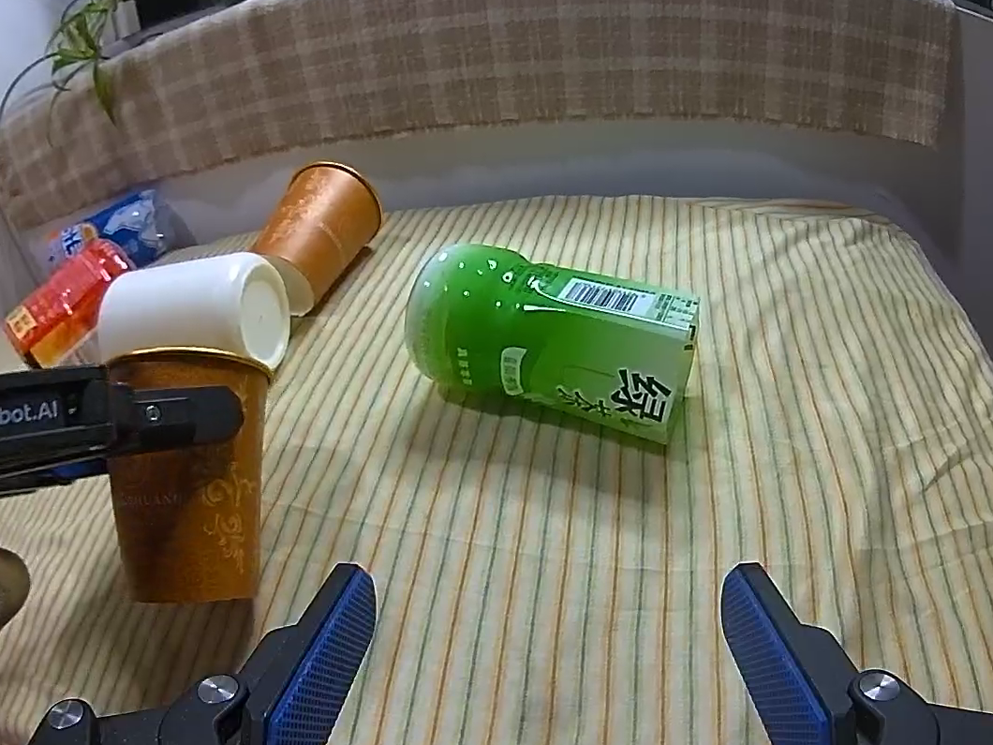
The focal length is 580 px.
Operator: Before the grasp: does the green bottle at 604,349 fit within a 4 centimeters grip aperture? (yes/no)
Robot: No
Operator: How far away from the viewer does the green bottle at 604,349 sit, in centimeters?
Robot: About 21.3 centimeters
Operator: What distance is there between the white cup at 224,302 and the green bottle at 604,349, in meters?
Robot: About 0.181 meters
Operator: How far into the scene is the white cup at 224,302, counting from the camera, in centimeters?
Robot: About 24.2 centimeters
